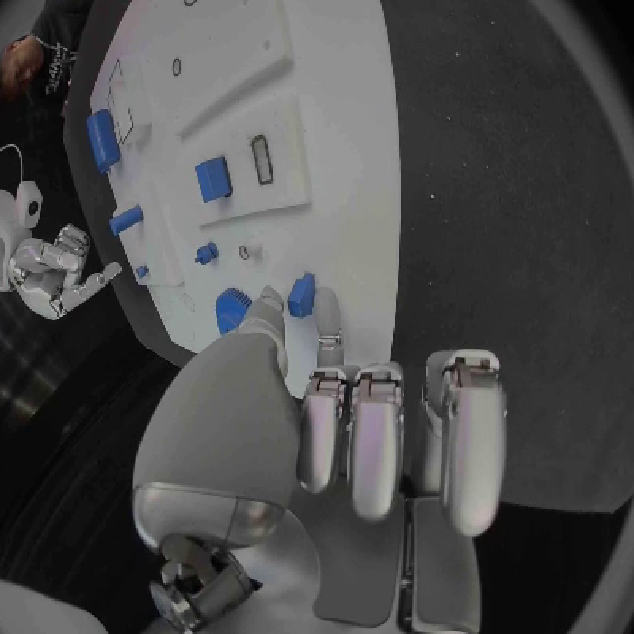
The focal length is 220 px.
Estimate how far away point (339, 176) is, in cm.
10.3
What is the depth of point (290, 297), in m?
0.15
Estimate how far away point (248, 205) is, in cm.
13.6
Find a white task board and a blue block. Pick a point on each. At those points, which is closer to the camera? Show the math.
White task board: at (319, 121), depth ≈ 9.1 cm
Blue block: at (214, 178), depth ≈ 12.1 cm
Depths: 9.1 < 12.1
Closer: white task board
